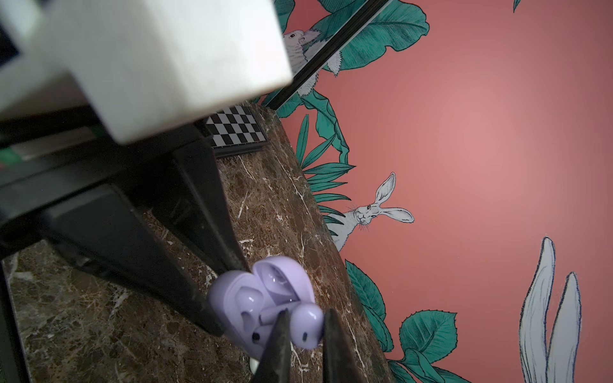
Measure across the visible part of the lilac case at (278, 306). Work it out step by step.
Real size ≈ 4.3 cm
Endpoints: (225, 326), (314, 294)
Apparent size = √((314 − 225)² + (326 − 294)²) = 95 px
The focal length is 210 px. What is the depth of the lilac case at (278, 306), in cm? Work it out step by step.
Depth = focal length × real size ÷ apparent size = 210 × 4.3 ÷ 95 = 9.5 cm
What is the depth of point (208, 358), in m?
0.339
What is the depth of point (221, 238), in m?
0.108
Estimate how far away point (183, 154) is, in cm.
9.9
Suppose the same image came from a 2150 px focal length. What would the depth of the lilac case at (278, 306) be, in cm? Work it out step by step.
Depth = focal length × real size ÷ apparent size = 2150 × 4.3 ÷ 95 = 97.3 cm
